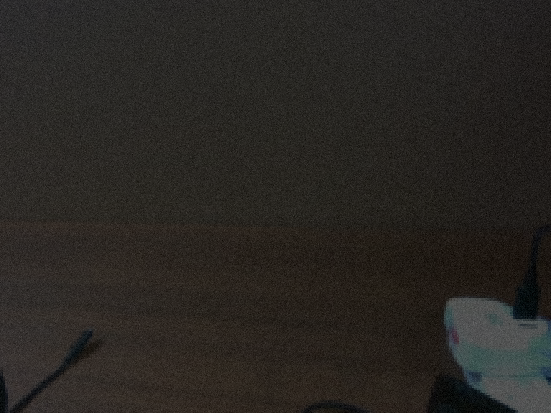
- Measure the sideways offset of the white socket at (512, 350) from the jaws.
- Right 200 mm
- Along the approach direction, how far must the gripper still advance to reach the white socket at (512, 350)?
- Roughly 166 mm
